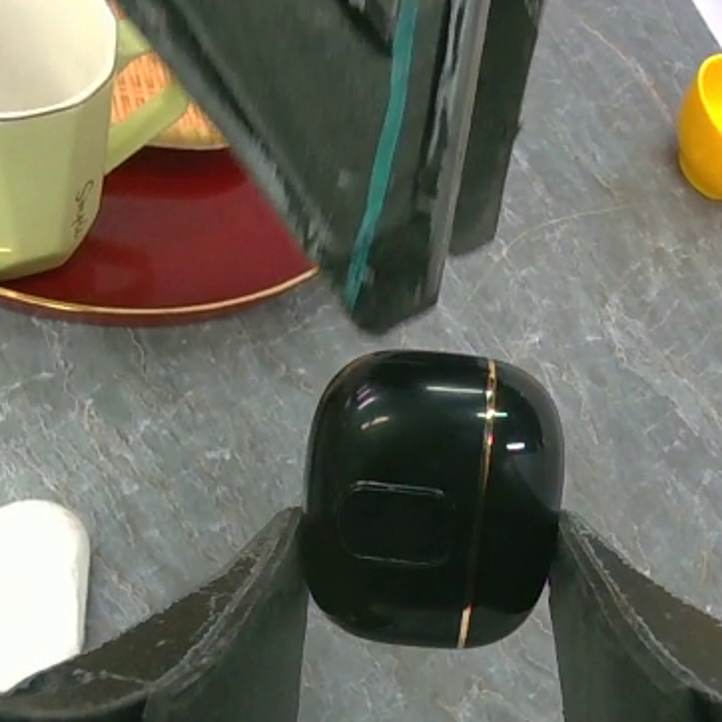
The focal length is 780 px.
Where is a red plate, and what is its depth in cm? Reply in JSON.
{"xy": [188, 244], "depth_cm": 37.0}
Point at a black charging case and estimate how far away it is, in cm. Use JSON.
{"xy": [435, 447], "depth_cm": 12.6}
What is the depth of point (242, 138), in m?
0.10
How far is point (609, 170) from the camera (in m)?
0.53
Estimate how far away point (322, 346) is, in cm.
38.3
